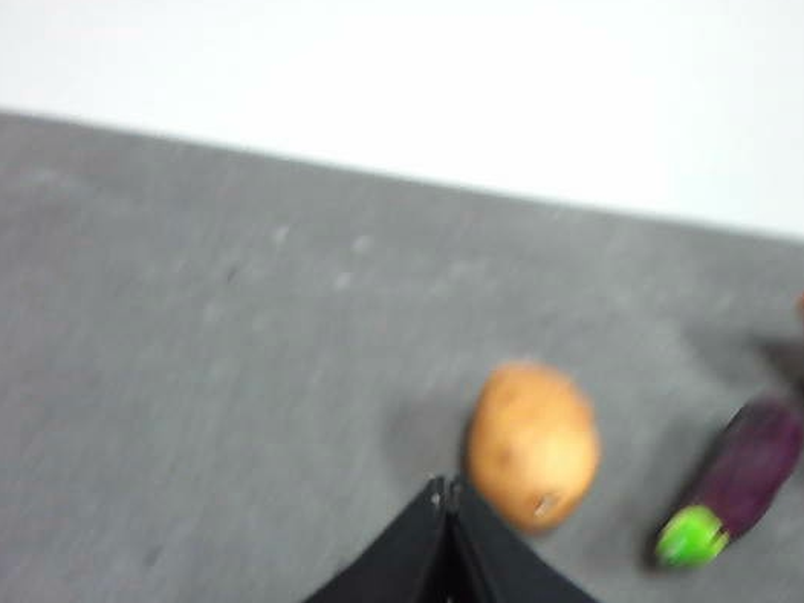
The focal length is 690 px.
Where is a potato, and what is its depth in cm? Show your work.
Pixel: (532, 449)
Edges: (474, 416), (592, 475)
Span in pixels = √((592 - 474)² + (475 - 416)²) = 132 px
Real span ≈ 6.2 cm
Distance = focal length × real span / span in pixels = 690 × 6.2 / 132 = 32.4 cm
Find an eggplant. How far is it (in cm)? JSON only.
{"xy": [757, 453], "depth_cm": 36.8}
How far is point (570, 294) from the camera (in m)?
0.584
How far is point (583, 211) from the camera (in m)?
0.786
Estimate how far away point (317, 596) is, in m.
0.088
